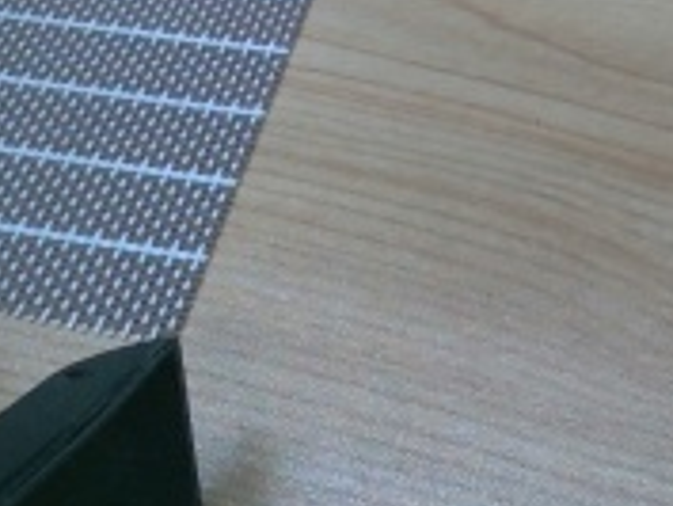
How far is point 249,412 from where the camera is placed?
10.7 cm

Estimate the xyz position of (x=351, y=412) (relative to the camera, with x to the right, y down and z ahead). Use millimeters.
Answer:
(2, 20, 104)

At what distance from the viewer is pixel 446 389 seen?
0.338ft

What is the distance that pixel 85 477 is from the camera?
2.79 inches

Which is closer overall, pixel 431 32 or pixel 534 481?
pixel 534 481

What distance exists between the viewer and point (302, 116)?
0.13 metres

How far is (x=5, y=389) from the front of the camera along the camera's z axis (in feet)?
0.38

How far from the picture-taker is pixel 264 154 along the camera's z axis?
0.13 meters

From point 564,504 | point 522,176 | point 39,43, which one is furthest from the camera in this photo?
point 39,43

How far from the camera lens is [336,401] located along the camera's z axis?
0.10m

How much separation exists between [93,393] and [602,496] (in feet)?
0.18

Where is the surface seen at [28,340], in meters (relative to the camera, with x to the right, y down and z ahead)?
(-0.039, 0.012, 0.118)

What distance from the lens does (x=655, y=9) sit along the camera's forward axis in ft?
0.43

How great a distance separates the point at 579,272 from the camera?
10.8cm

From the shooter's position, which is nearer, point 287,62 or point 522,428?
point 522,428

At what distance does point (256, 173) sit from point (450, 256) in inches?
1.26

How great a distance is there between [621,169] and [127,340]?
7.2cm

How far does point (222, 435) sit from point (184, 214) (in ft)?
0.11

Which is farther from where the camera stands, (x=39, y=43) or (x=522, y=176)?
(x=39, y=43)

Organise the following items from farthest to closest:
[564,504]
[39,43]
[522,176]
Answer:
1. [39,43]
2. [522,176]
3. [564,504]

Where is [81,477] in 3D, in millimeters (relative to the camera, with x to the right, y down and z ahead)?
(-20, 18, 70)
